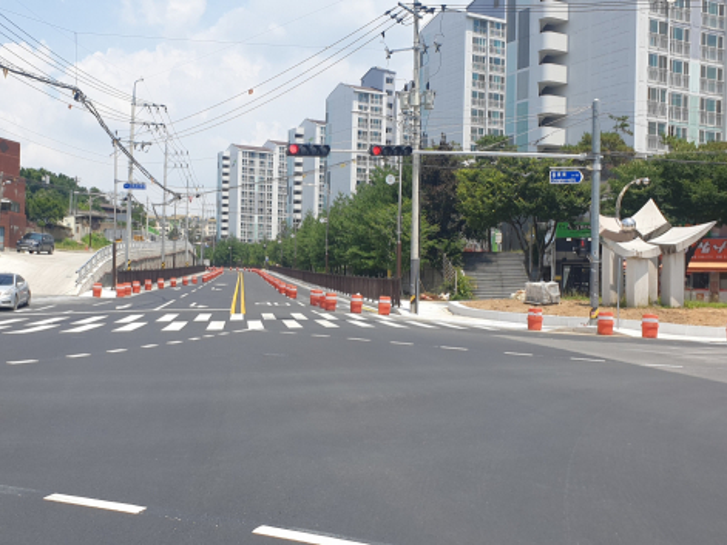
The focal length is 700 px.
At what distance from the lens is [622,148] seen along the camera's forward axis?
52838 millimetres

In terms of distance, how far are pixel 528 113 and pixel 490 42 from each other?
49.9ft

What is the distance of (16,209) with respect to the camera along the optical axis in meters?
73.3

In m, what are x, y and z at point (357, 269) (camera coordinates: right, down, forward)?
(-0.58, -0.28, 62.87)

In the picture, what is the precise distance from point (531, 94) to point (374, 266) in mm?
24140

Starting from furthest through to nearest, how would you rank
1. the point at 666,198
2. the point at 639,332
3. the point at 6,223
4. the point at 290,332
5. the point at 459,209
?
the point at 6,223 > the point at 459,209 > the point at 666,198 > the point at 639,332 > the point at 290,332

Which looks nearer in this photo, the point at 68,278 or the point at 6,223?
the point at 68,278

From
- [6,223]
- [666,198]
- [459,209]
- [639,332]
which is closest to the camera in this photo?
[639,332]

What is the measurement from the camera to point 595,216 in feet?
86.0

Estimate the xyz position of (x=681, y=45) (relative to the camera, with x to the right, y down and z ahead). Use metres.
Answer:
(26.28, -18.80, 59.42)

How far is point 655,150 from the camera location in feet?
190

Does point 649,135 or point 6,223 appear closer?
point 649,135

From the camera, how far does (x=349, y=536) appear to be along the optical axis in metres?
4.93

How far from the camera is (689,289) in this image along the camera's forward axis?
154 ft

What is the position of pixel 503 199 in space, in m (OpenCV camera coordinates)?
(9.03, -4.68, 45.65)

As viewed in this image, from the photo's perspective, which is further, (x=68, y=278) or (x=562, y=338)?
(x=68, y=278)

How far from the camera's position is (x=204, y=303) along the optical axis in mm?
35978

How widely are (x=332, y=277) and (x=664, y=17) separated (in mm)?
34314

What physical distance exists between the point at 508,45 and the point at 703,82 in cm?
1768

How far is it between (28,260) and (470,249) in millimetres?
36664

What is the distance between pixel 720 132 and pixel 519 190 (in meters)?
25.9

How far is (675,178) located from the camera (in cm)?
4077

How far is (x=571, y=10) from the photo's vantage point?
62970 mm
